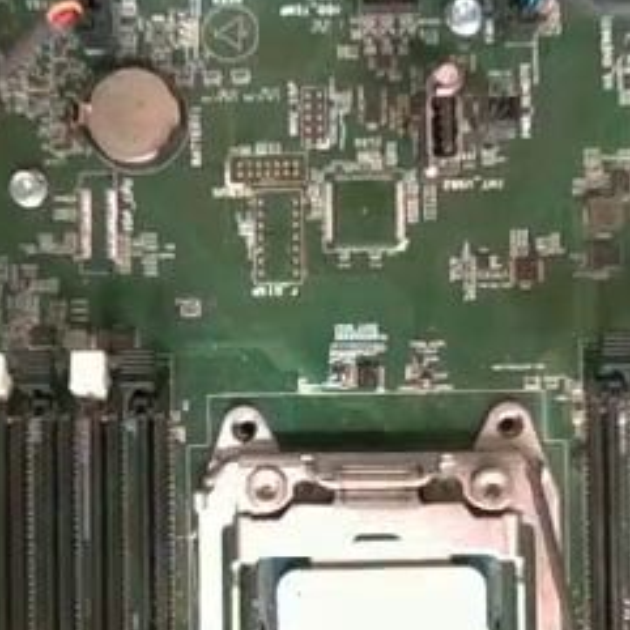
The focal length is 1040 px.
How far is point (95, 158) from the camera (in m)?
0.223
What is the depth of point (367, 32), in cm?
22.3
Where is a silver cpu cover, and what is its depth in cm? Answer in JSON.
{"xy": [398, 560], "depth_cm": 21.2}
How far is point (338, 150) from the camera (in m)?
0.222
